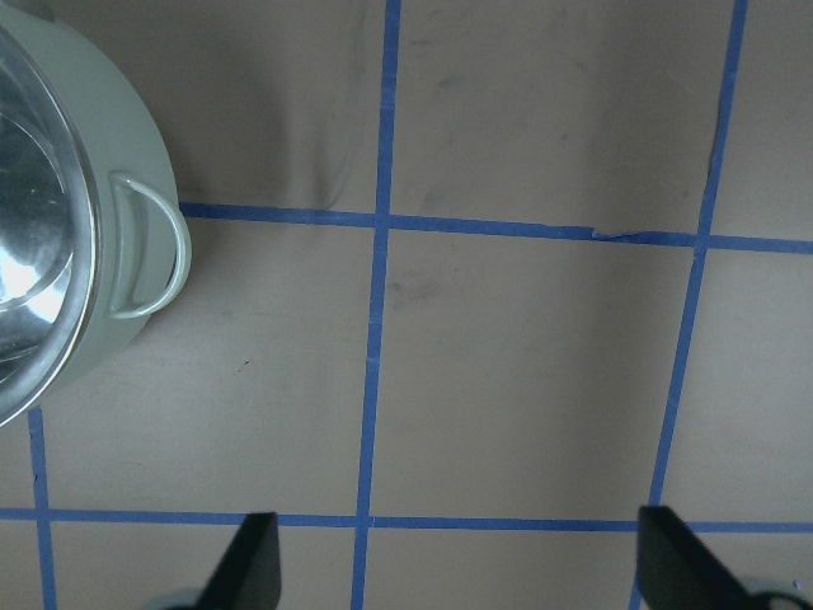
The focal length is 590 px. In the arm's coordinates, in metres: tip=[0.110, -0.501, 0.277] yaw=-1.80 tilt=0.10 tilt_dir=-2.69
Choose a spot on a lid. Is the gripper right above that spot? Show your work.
Lid: at (46, 219)
Going straight down, the gripper lands at: (402, 320)
Error right in the image ≈ -0.222 m
Error up in the image ≈ 0.079 m
Image right, in the arm's axes = (cos(yaw), sin(yaw)) = (cos(-1.80), sin(-1.80)) = (-0.227, -0.974)
Image up, in the arm's axes = (-sin(yaw), cos(yaw)) = (0.974, -0.227)
Move = error right * image right + error up * image up = -0.222 * (-0.227, -0.974) + 0.079 * (0.974, -0.227) = (0.127, 0.198) m
Target = tip + move = (0.110, -0.501) + (0.127, 0.198) = (0.237, -0.303) m
Distance to move = sqrt(0.127^2 + 0.198^2) = 0.235 m
Lined up (within 0.02 m)? 0.235 >= 0.02, so no
